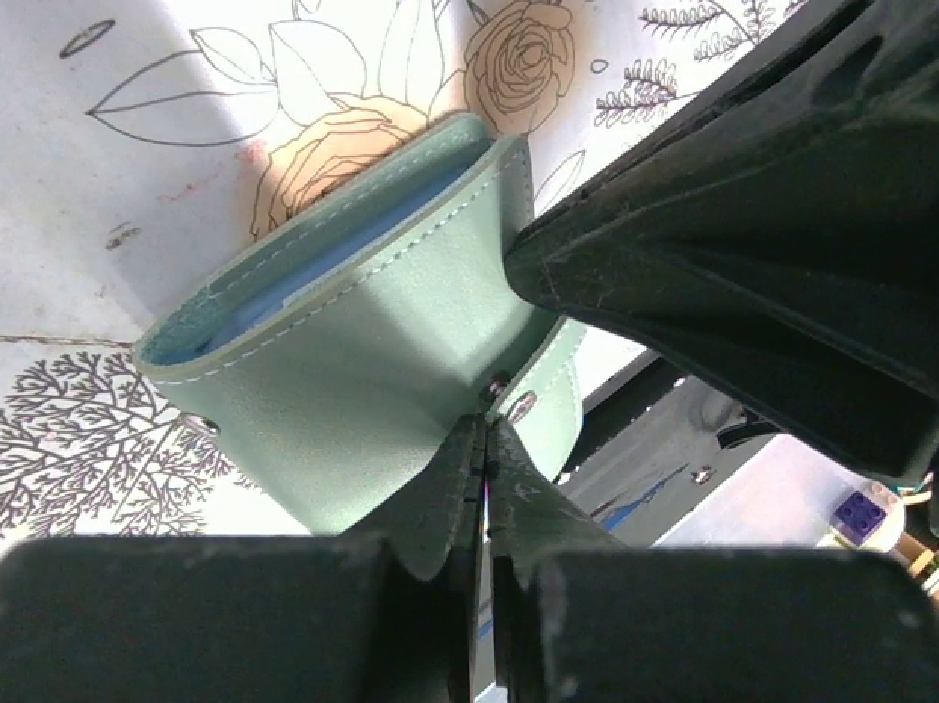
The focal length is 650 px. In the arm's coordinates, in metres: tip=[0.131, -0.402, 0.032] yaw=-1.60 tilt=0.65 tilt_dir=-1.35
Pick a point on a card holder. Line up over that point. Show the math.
Card holder: at (347, 356)
Spot straight below the gripper: (437, 380)
Offset right in the picture ≈ -0.027 m
Offset up in the picture ≈ 0.035 m
Picture right, in the arm's axes = (cos(yaw), sin(yaw)) = (cos(-1.60), sin(-1.60)) = (-0.029, -1.000)
Picture up, in the arm's axes = (-sin(yaw), cos(yaw)) = (1.000, -0.029)
Move = offset right × picture right + offset up × picture up = -0.027 × (-0.029, -1.000) + 0.035 × (1.000, -0.029) = (0.036, 0.026) m
Target = tip + move = (0.131, -0.402) + (0.036, 0.026) = (0.167, -0.376) m
Distance to move = √(0.036² + 0.026²) = 0.044 m
Lined up before moving (within 0.02 m)? 0.044 ≥ 0.02, so no
